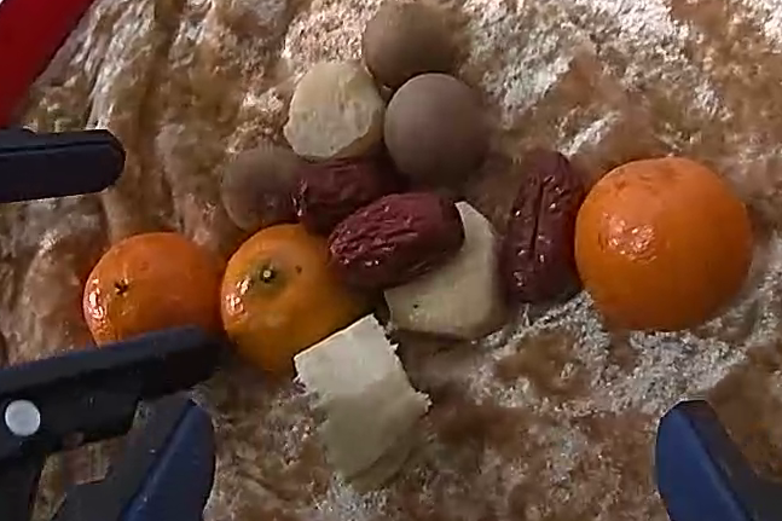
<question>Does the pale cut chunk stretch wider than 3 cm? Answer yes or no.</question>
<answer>no</answer>
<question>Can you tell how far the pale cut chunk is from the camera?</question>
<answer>13.4 cm</answer>
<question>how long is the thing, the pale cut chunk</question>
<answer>2.9 cm</answer>
